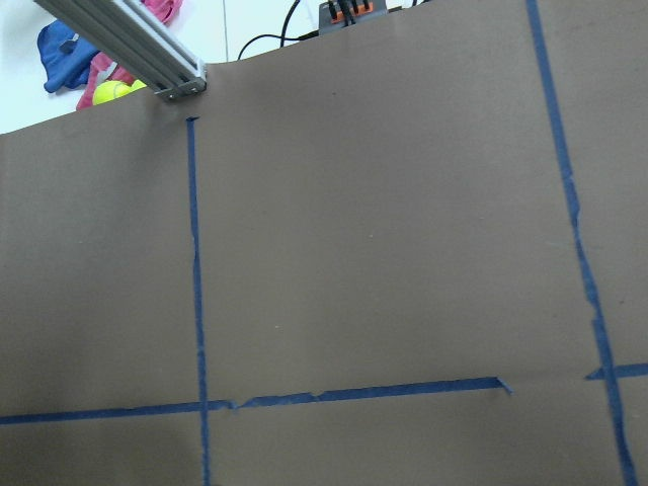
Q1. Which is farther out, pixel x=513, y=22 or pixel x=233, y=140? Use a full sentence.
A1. Depth comparison of pixel x=513, y=22 and pixel x=233, y=140: the farther is pixel x=233, y=140.

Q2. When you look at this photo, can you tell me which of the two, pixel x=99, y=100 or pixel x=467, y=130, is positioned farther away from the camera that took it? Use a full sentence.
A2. Comparing how far pixel x=99, y=100 and pixel x=467, y=130 are from the camera, the farther is pixel x=99, y=100.

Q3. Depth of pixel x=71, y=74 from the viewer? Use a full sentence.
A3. Pixel x=71, y=74 is at a depth of 79.2 cm.

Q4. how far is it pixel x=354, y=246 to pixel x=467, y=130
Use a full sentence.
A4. In the real scene, pixel x=354, y=246 and pixel x=467, y=130 are separated by 16.4 cm, point to point.

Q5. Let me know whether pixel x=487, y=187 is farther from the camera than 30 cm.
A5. Yes.

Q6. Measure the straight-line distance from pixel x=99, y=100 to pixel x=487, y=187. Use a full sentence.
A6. Measured point to point, pixel x=99, y=100 and pixel x=487, y=187 are 56.7 cm apart.

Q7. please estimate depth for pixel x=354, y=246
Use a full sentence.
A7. In this image, the depth of pixel x=354, y=246 is roughly 49.0 cm.

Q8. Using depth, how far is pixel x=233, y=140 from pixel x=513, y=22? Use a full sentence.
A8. The Euclidean distance from pixel x=233, y=140 to pixel x=513, y=22 measures 33.0 cm.

